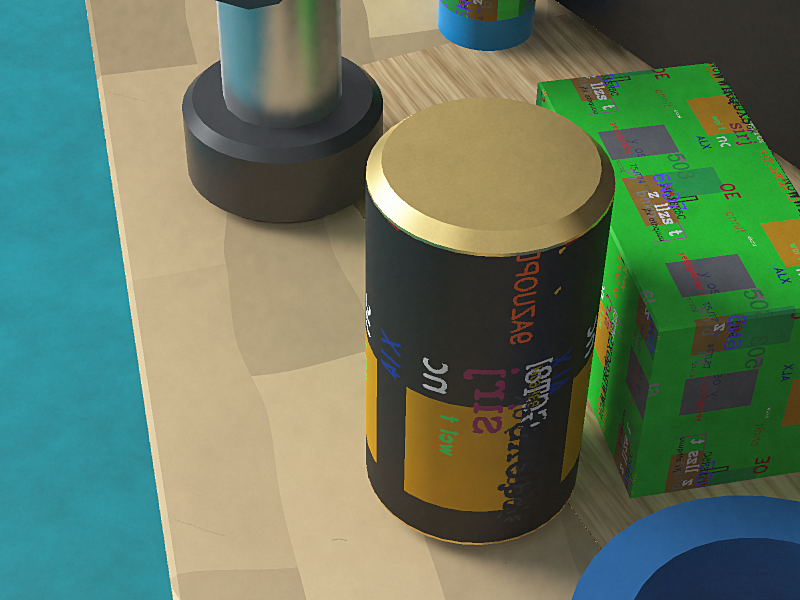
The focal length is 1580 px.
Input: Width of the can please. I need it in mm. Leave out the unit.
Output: 64
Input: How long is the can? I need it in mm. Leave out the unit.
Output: 132
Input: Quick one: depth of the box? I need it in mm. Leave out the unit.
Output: 455
